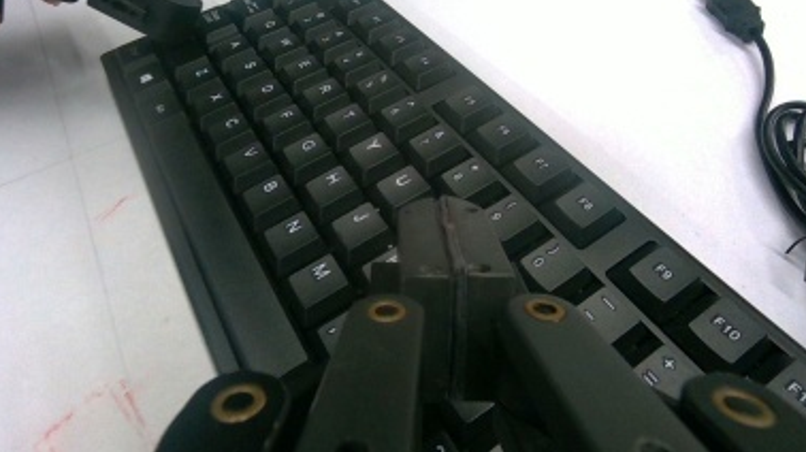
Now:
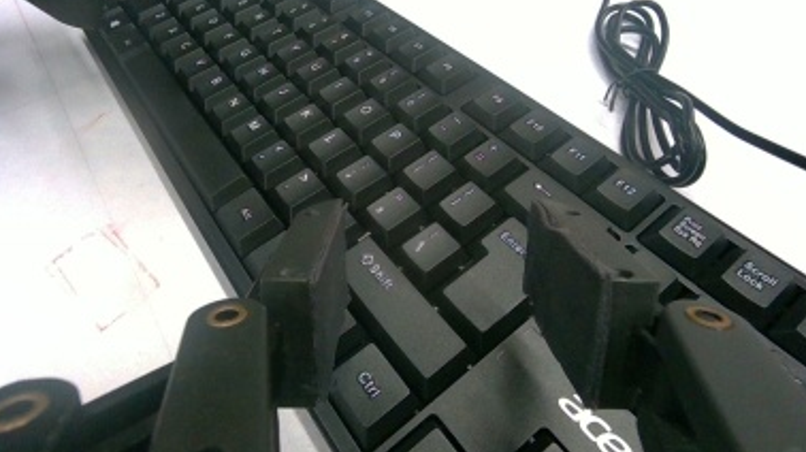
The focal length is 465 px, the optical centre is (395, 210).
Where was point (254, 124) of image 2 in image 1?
[320, 269]
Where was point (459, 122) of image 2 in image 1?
[610, 308]
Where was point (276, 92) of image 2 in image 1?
[348, 218]
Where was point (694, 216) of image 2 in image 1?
out of view
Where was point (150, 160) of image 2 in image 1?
[179, 280]
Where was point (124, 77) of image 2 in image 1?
[153, 158]
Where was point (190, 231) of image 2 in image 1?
hidden
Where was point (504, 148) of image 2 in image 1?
[682, 366]
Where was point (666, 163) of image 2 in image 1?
out of view
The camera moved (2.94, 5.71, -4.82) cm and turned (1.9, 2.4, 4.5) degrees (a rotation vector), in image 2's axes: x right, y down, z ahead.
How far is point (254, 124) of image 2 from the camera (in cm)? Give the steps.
In image 1: (320, 269)
Lens distortion: small
With the camera's turn undone = (320, 269) rotated by (-1.9, -2.4, -4.5) degrees = (305, 292)
Shift in y = 292 - 124 = 168 px
Pixels from centre = 292 - 210 = 82 px
Depth = (focal length * move down - pixels from centre * move ahead) / shift = (465 * 5.71 - 82 * (-4.82)) / 168 = (2655.15 - (-395.24)) / 168 = 3050.39 / 168 = 18.2 cm
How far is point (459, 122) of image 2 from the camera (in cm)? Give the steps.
In image 1: (610, 308)
Lens distortion: small
With the camera's turn undone = (610, 308) rotated by (-1.9, -2.4, -4.5) degrees = (596, 306)
Shift in y = 306 - 122 = 184 px
Pixels from centre = 306 - 210 = 96 px
Depth = (focal length * move down - pixels from centre * move ahead) / shift = (465 * 5.71 - 96 * (-4.82)) / 184 = (2655.15 - (-462.72)) / 184 = 3117.87 / 184 = 16.9 cm
